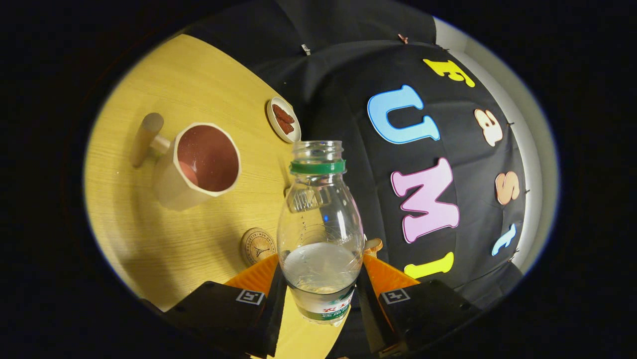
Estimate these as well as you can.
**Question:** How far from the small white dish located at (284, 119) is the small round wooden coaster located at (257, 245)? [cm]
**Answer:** 52.9

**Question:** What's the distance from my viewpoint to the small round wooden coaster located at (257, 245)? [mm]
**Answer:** 248

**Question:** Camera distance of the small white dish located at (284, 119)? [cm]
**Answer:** 57.5

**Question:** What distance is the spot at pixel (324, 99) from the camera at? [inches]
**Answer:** 28.3

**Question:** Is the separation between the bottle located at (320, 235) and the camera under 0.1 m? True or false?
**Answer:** True

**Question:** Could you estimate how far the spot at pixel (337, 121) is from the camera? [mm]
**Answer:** 700

